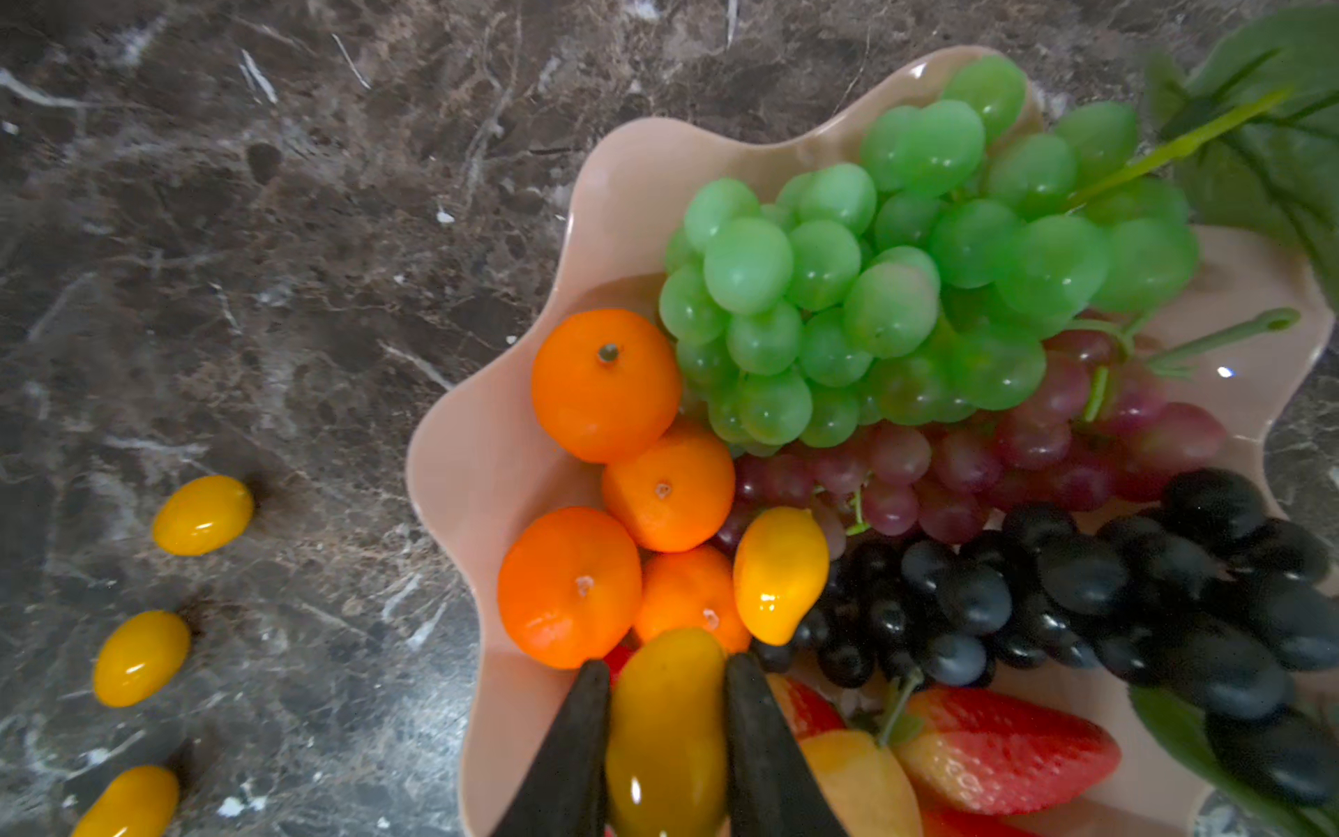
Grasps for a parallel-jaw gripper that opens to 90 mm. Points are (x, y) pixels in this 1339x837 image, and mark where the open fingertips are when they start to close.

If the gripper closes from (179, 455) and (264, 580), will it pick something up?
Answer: Yes

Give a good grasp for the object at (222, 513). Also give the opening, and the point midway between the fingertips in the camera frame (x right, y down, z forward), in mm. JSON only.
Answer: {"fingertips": [[192, 467], [257, 562]], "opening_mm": 48, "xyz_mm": [-188, 40, 198]}

